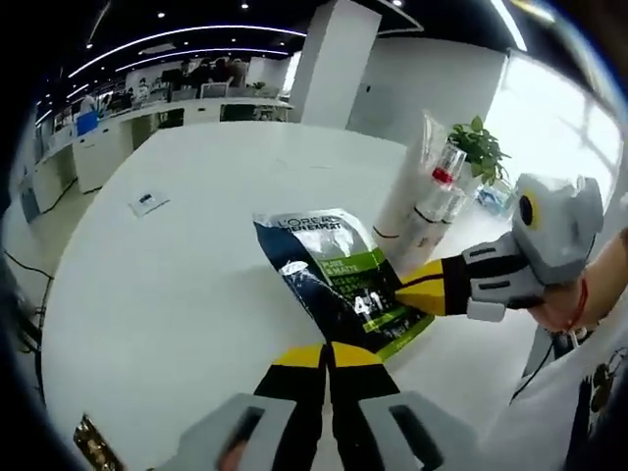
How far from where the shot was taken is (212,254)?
20.7 centimetres

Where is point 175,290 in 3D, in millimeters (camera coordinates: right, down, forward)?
(-145, 42, 161)

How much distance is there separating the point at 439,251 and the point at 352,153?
18.01 inches

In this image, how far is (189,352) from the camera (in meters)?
0.126

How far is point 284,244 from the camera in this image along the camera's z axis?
17.2 cm

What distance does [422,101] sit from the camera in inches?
78.47

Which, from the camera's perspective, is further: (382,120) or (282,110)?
(382,120)

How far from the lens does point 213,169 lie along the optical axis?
1.167 feet

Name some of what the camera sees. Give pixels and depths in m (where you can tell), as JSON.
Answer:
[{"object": "round white table", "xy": [176, 294], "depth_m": 0.159}, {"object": "small card", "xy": [146, 202]}, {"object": "potted plant", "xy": [478, 146], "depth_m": 0.679}]

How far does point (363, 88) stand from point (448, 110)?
5.360 ft

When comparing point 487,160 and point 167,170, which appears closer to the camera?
point 167,170

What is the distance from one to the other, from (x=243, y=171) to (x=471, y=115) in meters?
2.581

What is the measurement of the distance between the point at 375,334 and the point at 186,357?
0.153 m

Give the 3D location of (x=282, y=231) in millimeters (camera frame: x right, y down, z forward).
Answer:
(-36, -14, 178)

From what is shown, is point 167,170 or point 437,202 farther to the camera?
point 167,170

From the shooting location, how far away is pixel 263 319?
0.169 metres

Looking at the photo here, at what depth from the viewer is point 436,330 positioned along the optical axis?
0.196 metres

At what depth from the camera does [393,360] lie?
0.535 ft
